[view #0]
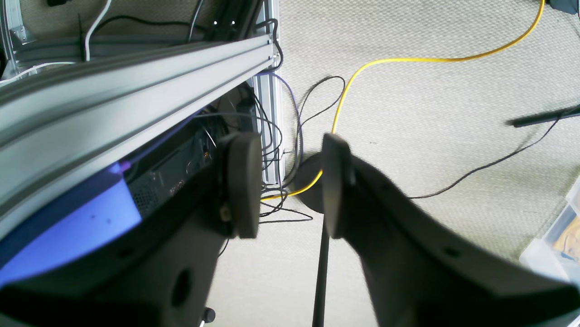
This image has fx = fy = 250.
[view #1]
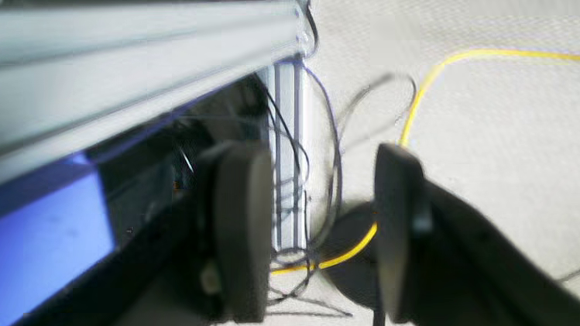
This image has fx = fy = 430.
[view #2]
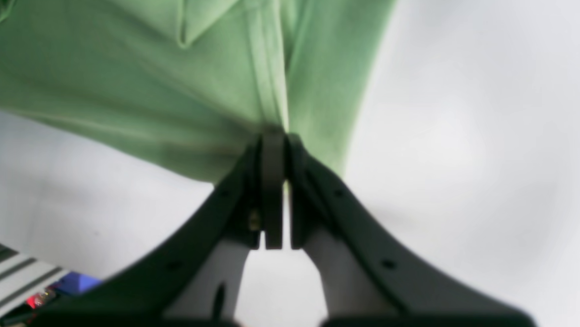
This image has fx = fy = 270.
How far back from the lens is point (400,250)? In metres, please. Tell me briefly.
Depth: 0.06 metres.

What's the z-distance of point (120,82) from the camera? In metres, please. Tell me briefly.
I'd estimate 0.14 metres.

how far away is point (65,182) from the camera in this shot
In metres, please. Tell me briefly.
It's 0.18 metres away.

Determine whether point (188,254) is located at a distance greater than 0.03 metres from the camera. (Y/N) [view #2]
Y

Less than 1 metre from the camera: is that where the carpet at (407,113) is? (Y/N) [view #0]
Y

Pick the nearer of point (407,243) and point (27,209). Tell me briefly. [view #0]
Point (407,243) is the nearer one.

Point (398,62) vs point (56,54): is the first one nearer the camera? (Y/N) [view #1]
N

